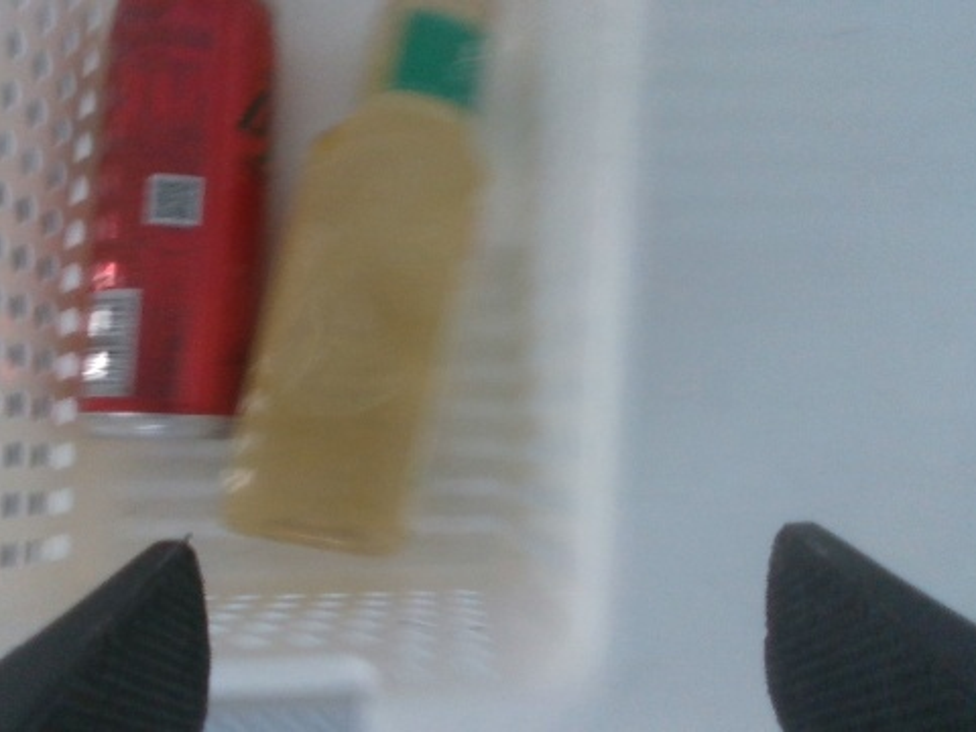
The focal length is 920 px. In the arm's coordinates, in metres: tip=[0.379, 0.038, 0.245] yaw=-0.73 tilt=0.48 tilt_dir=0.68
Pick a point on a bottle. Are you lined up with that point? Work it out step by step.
Bottle: at (334, 417)
Going straight down, the gripper lands at: (420, 520)
Offset right in the image ≈ -0.027 m
Offset up in the image ≈ 0.035 m
Image right, in the arm's axes = (cos(yaw), sin(yaw)) = (cos(-0.73), sin(-0.73)) = (0.745, -0.667)
Image up, in the arm's axes = (-sin(yaw), cos(yaw)) = (0.667, 0.745)
Move = offset right * image right + offset up * image up = -0.027 * (0.745, -0.667) + 0.035 * (0.667, 0.745) = (0.003, 0.044) m
Goal = tip + move = (0.379, 0.038) + (0.003, 0.044) = (0.382, 0.082) m
Length of the move = sqrt(0.003^2 + 0.044^2) = 0.044 m
Lined up (within 0.02 m)? 0.044 >= 0.02, so no
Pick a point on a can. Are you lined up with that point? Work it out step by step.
Can: at (171, 312)
Going straight down, the gripper lands at: (420, 520)
Offset right in the image ≈ -0.075 m
Offset up in the image ≈ 0.067 m
Image right, in the arm's axes = (cos(yaw), sin(yaw)) = (cos(-0.73), sin(-0.73)) = (0.745, -0.667)
Image up, in the arm's axes = (-sin(yaw), cos(yaw)) = (0.667, 0.745)
Move = offset right * image right + offset up * image up = -0.075 * (0.745, -0.667) + 0.067 * (0.667, 0.745) = (-0.011, 0.100) m
Goal = tip + move = (0.379, 0.038) + (-0.011, 0.100) = (0.368, 0.138) m
Length of the move = sqrt((-0.011)^2 + 0.100^2) = 0.101 m
Lined up (within 0.02 m)? 0.101 >= 0.02, so no
